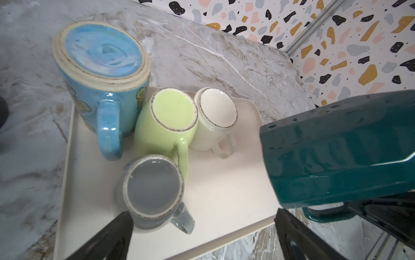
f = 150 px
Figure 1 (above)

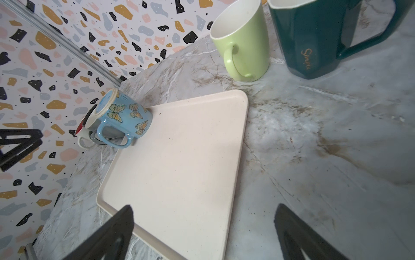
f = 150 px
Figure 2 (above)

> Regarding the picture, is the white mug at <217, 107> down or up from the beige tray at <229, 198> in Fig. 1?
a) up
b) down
a)
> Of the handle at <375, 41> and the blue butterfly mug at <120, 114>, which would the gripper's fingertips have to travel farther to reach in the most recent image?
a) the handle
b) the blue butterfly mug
b)
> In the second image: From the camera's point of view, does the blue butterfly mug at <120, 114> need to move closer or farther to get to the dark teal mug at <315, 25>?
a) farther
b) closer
b)
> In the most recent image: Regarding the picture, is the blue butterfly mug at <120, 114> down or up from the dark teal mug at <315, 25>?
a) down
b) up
a)
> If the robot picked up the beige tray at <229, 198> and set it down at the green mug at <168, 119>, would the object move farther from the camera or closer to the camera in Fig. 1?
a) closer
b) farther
a)
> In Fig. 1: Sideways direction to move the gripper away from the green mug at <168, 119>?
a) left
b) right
b)
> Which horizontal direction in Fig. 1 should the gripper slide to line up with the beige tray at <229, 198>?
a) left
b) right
b)
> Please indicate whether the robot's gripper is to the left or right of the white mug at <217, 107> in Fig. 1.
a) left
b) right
a)
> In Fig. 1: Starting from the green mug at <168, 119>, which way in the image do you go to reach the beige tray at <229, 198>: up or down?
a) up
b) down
b)
